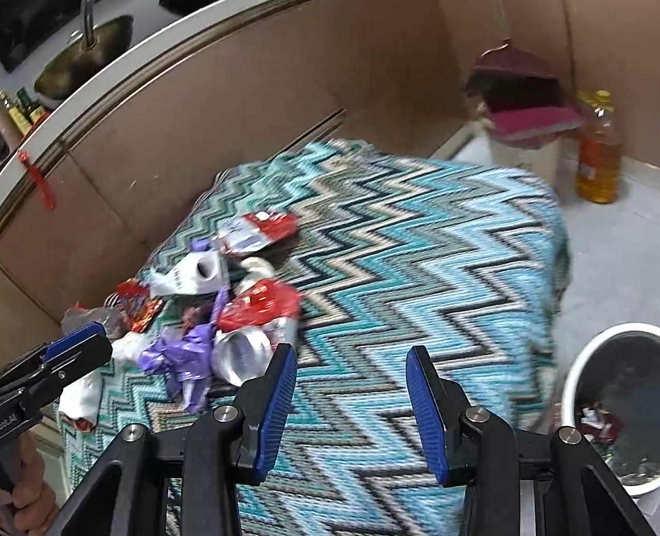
<question>What distance is the surface at (387,270) from the camera at? Round it.</question>
<answer>Approximately 28 centimetres</answer>
<question>What distance is the surface at (503,317) from the camera at? Round it.</question>
<answer>Approximately 21 centimetres</answer>
<question>What distance is the surface at (580,361) from the camera at? Round it.</question>
<answer>Approximately 31 centimetres</answer>
<question>What distance is the surface at (598,183) from the camera at? Round it.</question>
<answer>Approximately 69 centimetres</answer>
<question>What distance is the surface at (105,380) from the camera at? Round it.</question>
<answer>Approximately 36 centimetres</answer>
<question>What distance is the surface at (376,406) from the camera at? Round it.</question>
<answer>Approximately 21 centimetres</answer>
<question>distance from camera to the surface at (412,446)? Round it.</question>
<answer>Approximately 18 centimetres</answer>
